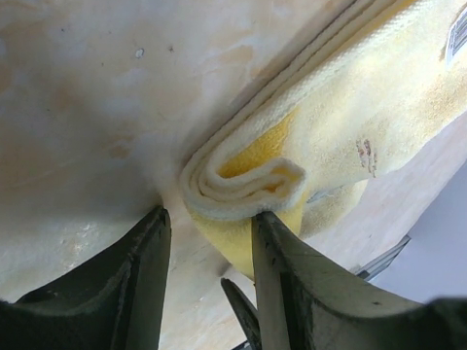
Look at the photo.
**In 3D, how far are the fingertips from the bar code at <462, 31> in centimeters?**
14.3 centimeters

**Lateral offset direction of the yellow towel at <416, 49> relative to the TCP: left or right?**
right

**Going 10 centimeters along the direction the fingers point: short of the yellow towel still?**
no

